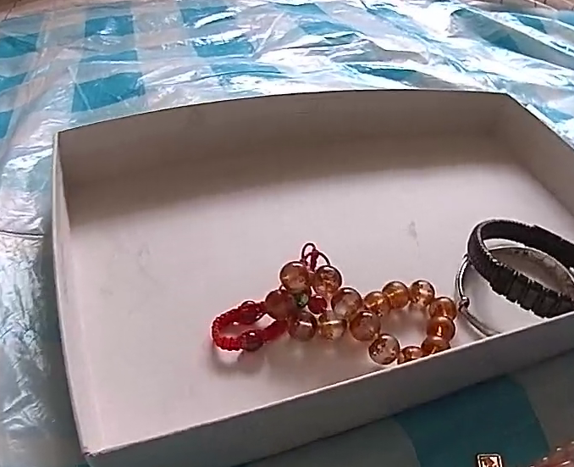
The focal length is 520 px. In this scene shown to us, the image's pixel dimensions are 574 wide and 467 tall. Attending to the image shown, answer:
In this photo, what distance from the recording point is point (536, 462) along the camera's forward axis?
6.39 inches

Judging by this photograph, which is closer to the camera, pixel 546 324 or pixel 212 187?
pixel 546 324

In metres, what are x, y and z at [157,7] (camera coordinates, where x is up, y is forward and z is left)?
(0.291, 0.604, 0.167)

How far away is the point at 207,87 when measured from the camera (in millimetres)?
383

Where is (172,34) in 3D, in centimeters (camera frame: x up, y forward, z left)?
(22.1, 53.5, 12.7)

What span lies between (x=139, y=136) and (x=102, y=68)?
0.211m

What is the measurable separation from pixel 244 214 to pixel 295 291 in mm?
74

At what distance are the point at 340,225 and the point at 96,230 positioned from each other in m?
0.119

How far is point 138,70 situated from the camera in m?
0.417

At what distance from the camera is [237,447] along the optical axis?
14.7cm

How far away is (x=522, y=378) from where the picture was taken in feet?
0.629

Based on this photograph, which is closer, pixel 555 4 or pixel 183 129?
pixel 183 129

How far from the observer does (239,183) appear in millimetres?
277

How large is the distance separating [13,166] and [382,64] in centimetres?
32.5

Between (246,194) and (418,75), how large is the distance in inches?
9.37

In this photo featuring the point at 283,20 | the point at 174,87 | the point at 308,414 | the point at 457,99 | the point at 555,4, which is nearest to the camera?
the point at 308,414

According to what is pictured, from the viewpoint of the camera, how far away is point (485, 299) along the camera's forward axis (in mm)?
226

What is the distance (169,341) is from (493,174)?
0.745 feet

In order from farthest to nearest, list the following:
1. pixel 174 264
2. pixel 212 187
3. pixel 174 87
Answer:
pixel 174 87 > pixel 212 187 > pixel 174 264

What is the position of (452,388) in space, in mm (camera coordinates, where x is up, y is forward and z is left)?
(-56, 180, -61)

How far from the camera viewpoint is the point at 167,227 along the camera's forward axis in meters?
0.248

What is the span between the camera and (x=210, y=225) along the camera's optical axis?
9.88 inches

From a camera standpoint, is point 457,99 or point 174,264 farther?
point 457,99
